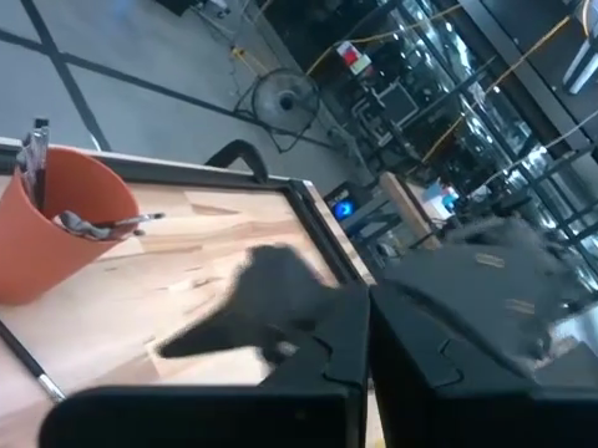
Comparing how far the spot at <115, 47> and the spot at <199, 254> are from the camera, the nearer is the spot at <199, 254>.
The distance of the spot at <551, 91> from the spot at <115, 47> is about 4.10m.
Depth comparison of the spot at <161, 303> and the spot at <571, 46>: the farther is the spot at <571, 46>.
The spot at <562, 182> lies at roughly 4.01m from the camera.
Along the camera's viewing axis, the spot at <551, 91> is 4.05m out.
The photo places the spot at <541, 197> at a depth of 4.07m.
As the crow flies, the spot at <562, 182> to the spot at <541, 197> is 0.26m.
